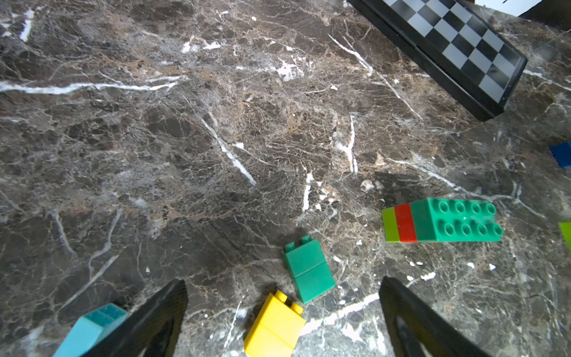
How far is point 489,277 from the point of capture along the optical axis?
8.54 inches

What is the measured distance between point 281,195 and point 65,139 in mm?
198

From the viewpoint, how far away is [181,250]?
168mm

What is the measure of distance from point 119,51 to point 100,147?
10.5 centimetres

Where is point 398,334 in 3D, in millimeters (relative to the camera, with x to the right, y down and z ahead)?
(49, 62, 82)

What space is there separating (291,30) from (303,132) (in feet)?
0.48

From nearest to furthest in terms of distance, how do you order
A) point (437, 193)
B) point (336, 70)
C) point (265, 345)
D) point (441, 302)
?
1. point (265, 345)
2. point (441, 302)
3. point (437, 193)
4. point (336, 70)

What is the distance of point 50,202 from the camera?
16.0cm

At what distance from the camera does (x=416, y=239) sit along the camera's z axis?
0.17 m

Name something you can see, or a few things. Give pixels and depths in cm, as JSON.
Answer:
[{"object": "pale blue brick", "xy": [89, 330], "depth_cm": 11.8}, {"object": "small green brick", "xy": [309, 271], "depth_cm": 16.7}, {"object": "yellow brick", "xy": [273, 327], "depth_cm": 15.0}]

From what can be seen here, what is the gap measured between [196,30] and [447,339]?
313mm

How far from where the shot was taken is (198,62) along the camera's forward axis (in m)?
0.23

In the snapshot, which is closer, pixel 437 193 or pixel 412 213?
pixel 412 213

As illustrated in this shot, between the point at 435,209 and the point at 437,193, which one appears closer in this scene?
the point at 435,209

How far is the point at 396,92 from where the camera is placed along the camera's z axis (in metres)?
0.28

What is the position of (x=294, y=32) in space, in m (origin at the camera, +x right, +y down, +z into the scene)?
(0.019, -0.178, 0.272)

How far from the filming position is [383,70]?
0.931 ft

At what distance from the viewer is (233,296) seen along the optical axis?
165 millimetres
